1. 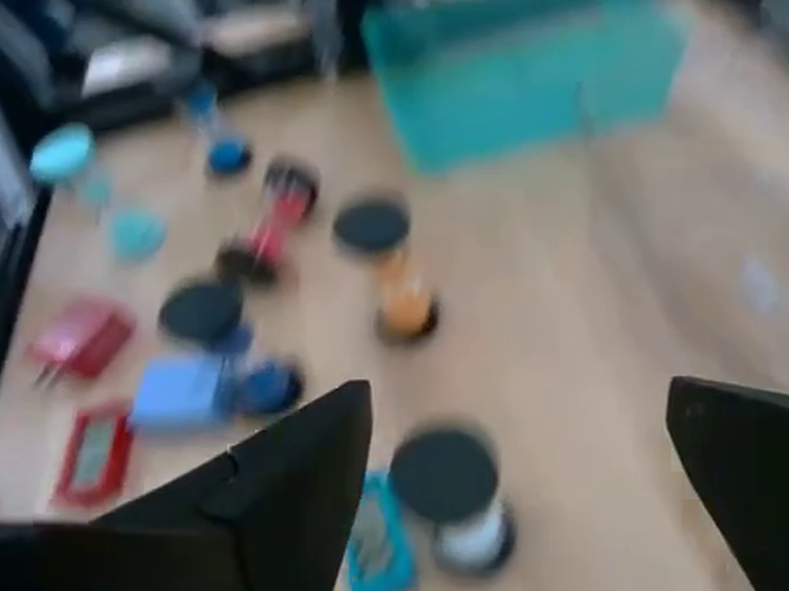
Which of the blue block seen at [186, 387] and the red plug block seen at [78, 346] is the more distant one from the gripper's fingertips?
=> the red plug block
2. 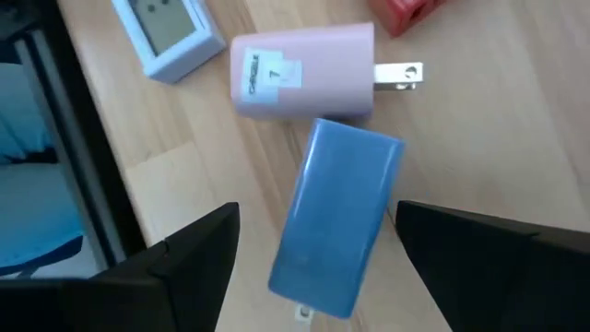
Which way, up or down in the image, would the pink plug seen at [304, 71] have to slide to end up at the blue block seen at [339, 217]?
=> down
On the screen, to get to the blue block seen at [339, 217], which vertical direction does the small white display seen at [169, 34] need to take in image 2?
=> down
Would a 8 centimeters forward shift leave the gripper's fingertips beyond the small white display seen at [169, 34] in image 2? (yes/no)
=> yes
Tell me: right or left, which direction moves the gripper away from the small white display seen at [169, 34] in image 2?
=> right
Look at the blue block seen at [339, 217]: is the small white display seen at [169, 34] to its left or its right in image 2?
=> left
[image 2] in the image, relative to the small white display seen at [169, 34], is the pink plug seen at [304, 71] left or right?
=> right
